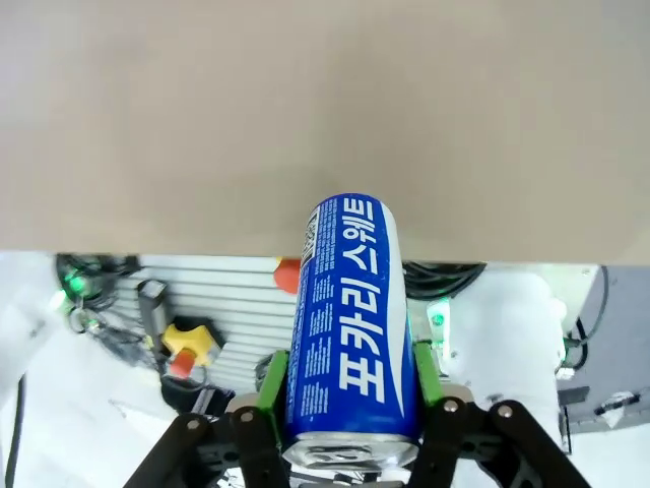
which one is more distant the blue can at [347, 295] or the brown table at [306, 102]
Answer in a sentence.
The brown table is the more distant one.
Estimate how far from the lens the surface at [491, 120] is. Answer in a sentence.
The surface at [491, 120] sits about 17.5 cm away.
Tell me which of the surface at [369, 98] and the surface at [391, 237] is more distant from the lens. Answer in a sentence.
The surface at [369, 98] is deeper.
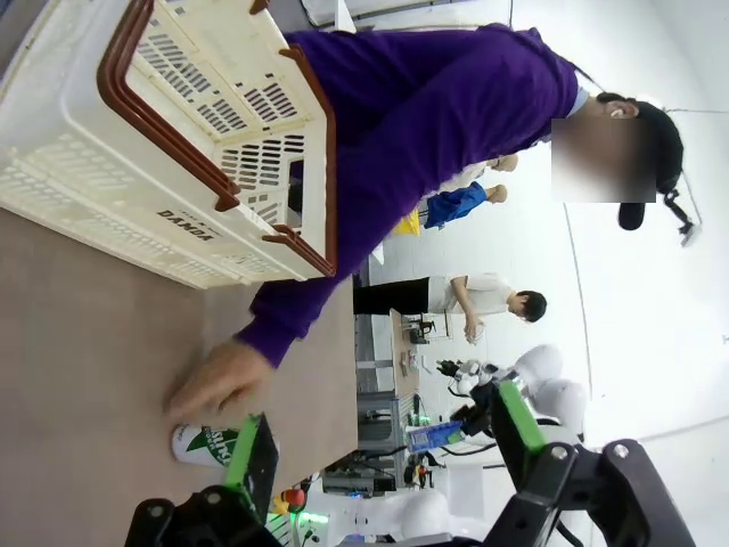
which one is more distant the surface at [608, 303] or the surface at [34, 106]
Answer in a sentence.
The surface at [608, 303] is the more distant one.
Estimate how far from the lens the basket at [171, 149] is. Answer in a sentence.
The basket at [171, 149] sits about 19.9 cm away.
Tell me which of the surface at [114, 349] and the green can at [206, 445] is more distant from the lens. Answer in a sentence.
The green can at [206, 445] is deeper.
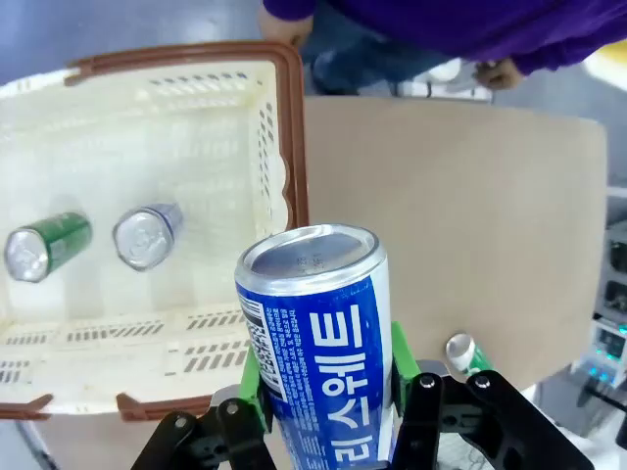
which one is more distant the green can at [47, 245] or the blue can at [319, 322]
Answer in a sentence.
The green can is the more distant one.
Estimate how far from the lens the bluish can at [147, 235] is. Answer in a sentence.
The bluish can at [147, 235] sits about 28.1 cm away.
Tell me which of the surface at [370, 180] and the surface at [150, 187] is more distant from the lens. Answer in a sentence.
The surface at [370, 180] is deeper.
